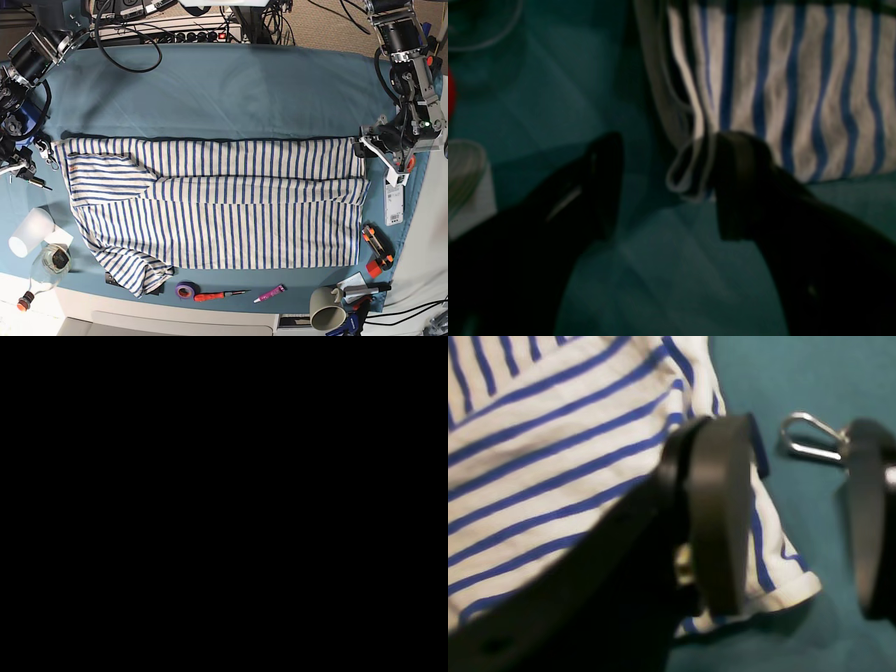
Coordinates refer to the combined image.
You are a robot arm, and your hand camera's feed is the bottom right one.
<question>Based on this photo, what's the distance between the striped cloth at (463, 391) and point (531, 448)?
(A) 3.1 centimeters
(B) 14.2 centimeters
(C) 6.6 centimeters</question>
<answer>C</answer>
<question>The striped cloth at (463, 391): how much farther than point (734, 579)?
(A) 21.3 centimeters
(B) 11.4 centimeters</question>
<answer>A</answer>
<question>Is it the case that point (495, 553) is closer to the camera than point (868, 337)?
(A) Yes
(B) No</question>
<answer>B</answer>
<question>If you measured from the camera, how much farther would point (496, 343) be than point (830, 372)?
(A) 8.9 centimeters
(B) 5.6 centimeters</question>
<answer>A</answer>
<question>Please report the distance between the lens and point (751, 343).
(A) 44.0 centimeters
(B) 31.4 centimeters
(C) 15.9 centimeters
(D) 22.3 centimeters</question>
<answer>D</answer>
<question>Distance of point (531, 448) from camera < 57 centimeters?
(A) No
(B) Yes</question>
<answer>B</answer>
